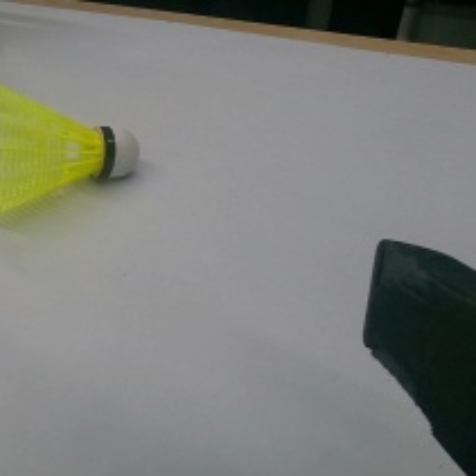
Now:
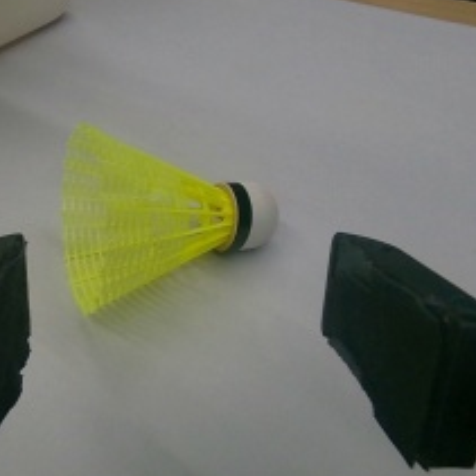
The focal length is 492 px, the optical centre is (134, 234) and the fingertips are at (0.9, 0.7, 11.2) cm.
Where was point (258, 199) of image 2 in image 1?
[121, 137]
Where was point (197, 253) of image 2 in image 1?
[75, 176]
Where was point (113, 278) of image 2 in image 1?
[11, 193]
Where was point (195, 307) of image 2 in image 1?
[76, 214]
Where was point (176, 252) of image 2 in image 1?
[58, 171]
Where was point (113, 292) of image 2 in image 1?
[11, 202]
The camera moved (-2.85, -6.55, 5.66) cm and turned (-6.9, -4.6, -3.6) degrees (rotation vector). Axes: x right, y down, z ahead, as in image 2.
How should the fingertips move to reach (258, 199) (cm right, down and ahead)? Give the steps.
Match in image 1: (121, 137)
Lens distortion: small
With the camera's turn undone = (121, 137) rotated by (6.9, 4.6, 3.6) degrees = (169, 74)
Shift in y = 74 − 199 = -125 px
Pixels from centre = 74 − 234 = -160 px
Depth = (focal length × move down − pixels from centre × move ahead) ÷ shift = (492 × (-6.55) − (-160) × 5.66) ÷ (-125) = (-3222.6 − (-905.6)) ÷ (-125) = -2317 ÷ (-125) = 18.5 cm
Right of the camera = (x − centre x) × depth ÷ focal length = (258 − 134) × 18.5 ÷ 492 = 4.7 cm
Down from the camera = (y − centre y) × depth ÷ focal length = (199 − 234) × 18.5 ÷ 492 = -1.3 cm
From the fingertips = (right, down, depth) − fingertips = (4.7, -1.3, 18.5) − (0.9, 0.7, 11.2) = (3.8, -2.0, 7.3) cm
Between the fingers? no
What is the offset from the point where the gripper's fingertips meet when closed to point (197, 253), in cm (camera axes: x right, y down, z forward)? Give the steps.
Match in image 1: (75, 176)
Lens distortion: small
With the camera's turn undone = (75, 176) rotated by (6.9, 4.6, 3.6) degrees = (120, 113)
Shift in y = 113 − 253 = -140 px
Pixels from centre = 113 − 234 = -121 px
Depth = (focal length × move down − pixels from centre × move ahead) ÷ shift = (492 × (-6.55) − (-121) × 5.66) ÷ (-140) = (-3222.6 − (-684.86)) ÷ (-140) = -2537.74 ÷ (-140) = 18.1 cm
Right of the camera = (x − centre x) × depth ÷ focal length = (197 − 134) × 18.1 ÷ 492 = 2.3 cm
Down from the camera = (y − centre y) × depth ÷ focal length = (253 − 234) × 18.1 ÷ 492 = 0.7 cm
From the fingertips = (right, down, depth) − fingertips = (2.3, 0.7, 18.1) − (0.9, 0.7, 11.2) = (1.4, 0.0, 6.9) cm
Between the fingers? no
